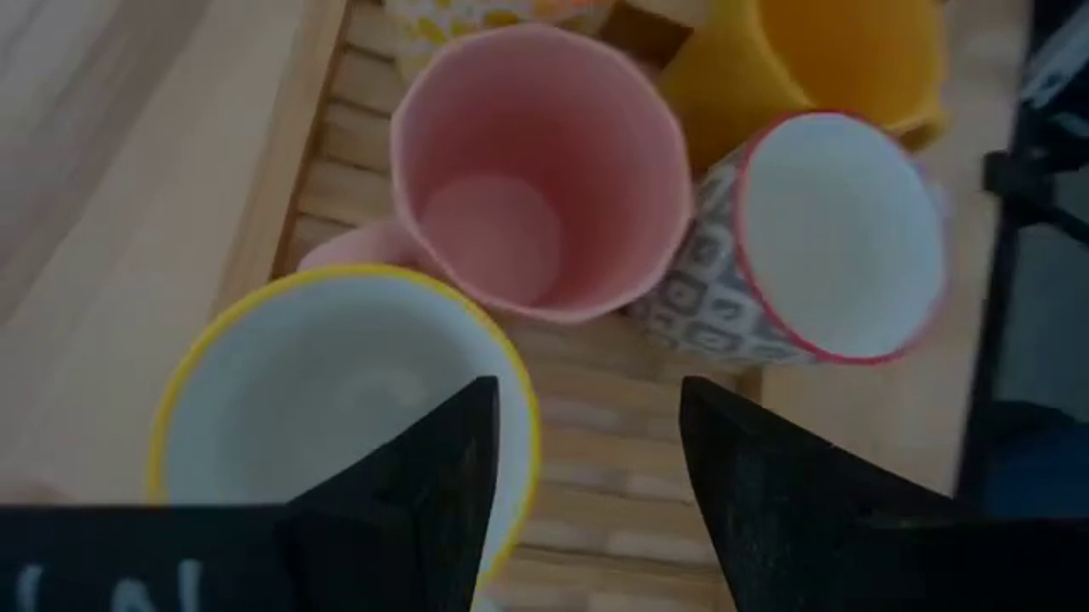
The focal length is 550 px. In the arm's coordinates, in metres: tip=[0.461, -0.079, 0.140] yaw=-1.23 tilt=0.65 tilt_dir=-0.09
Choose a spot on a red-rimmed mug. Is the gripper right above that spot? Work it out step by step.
Red-rimmed mug: at (803, 283)
Spot straight below the gripper: (552, 415)
Offset right in the image: about 0.082 m
Offset up in the image: about 0.041 m
Image right, in the arm's axes = (cos(yaw), sin(yaw)) = (cos(-1.23), sin(-1.23)) = (0.334, -0.942)
Image up, in the arm's axes = (-sin(yaw), cos(yaw)) = (0.942, 0.334)
Move = offset right * image right + offset up * image up = 0.082 * (0.334, -0.942) + 0.041 * (0.942, 0.334) = (0.066, -0.064) m
Target = tip + move = (0.461, -0.079) + (0.066, -0.064) = (0.527, -0.143) m
Distance to move = sqrt(0.066^2 + (-0.064)^2) = 0.092 m
Lined up (within 0.02 m)? 0.092 >= 0.02, so no
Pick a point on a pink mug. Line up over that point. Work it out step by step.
Pink mug: at (541, 181)
Spot straight below the gripper: (552, 415)
Offset right in the image: about 0.019 m
Offset up in the image: about 0.101 m
Image right, in the arm's axes = (cos(yaw), sin(yaw)) = (cos(-1.23), sin(-1.23)) = (0.334, -0.942)
Image up, in the arm's axes = (-sin(yaw), cos(yaw)) = (0.942, 0.334)
Move = offset right * image right + offset up * image up = 0.019 * (0.334, -0.942) + 0.101 * (0.942, 0.334) = (0.101, 0.016) m
Target = tip + move = (0.461, -0.079) + (0.101, 0.016) = (0.562, -0.063) m
Distance to move = sqrt(0.101^2 + 0.016^2) = 0.102 m
Lined up before moving (within 0.02 m)? 0.102 >= 0.02, so no
